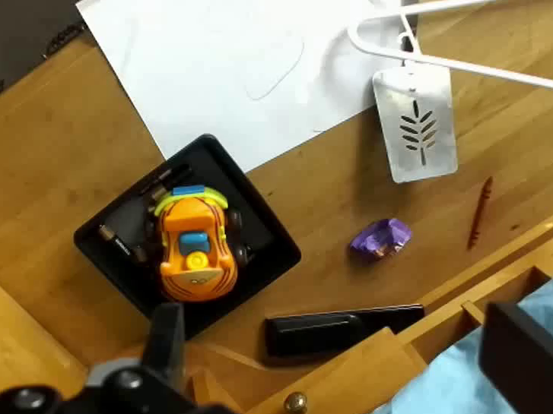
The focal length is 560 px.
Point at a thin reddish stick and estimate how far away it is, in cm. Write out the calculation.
Location: (478, 212)
Opposite edges: (470, 248), (489, 176)
Apparent size = sqrt((489 - 470)^2 + (248 - 176)^2) = 74 px
Actual size ≈ 9.0 cm
Distance = focal length * actual size / apparent size = 560 * 9.0 / 74 = 68.1 cm
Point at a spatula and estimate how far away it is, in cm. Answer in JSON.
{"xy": [394, 127], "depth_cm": 56.9}
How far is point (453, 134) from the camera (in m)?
0.58
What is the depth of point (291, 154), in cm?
59.1
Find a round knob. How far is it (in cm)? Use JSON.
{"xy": [296, 403], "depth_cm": 48.2}
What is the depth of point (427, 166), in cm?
57.6
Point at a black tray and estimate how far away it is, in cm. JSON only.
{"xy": [272, 243], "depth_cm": 62.0}
